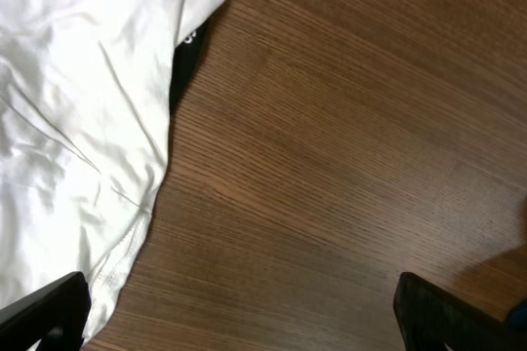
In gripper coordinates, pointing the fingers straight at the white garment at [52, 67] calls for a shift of 9.8 cm left and 5.1 cm up.
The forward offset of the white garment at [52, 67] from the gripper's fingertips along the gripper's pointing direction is 9.9 cm.
